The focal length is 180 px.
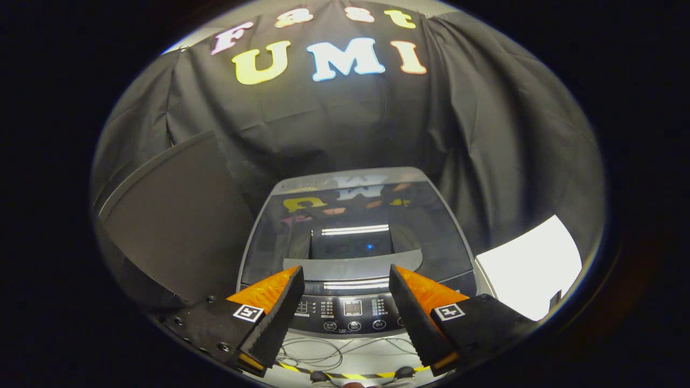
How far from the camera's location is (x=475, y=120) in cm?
59.6

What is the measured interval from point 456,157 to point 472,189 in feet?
0.785

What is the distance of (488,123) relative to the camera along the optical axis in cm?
53.8

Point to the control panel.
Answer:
[350,312]

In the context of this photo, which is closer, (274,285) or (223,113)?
(274,285)

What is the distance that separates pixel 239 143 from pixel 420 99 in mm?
979

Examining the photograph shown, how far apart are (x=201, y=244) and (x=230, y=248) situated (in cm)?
8.7

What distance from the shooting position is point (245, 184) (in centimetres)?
84.6

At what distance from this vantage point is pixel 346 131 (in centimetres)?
78.7

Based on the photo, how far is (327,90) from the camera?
2.187ft

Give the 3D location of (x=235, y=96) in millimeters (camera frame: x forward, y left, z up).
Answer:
(588, 575, 610)

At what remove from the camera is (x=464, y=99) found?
1.896 ft

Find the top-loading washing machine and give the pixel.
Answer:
[355,258]

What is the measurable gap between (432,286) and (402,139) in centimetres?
89.5

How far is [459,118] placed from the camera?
639mm

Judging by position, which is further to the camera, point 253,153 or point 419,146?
point 419,146

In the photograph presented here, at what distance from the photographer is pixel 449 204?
911mm

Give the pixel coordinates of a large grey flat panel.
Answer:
(172, 226)

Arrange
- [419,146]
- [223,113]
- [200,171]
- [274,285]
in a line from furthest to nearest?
[419,146] → [223,113] → [200,171] → [274,285]

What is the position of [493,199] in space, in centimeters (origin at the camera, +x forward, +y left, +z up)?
(62.9, -67.5, 1.3)
